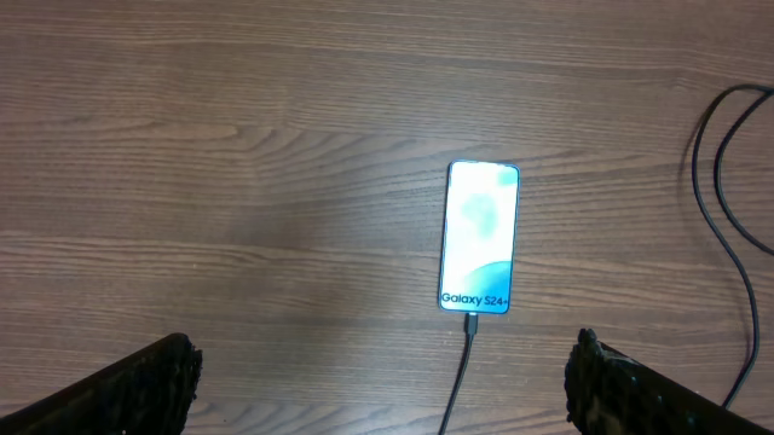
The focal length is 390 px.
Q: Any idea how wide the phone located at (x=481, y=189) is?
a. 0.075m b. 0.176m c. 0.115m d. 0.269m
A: a
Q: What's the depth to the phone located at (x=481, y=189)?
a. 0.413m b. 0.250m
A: a
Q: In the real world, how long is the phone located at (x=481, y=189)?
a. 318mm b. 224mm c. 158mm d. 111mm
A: c
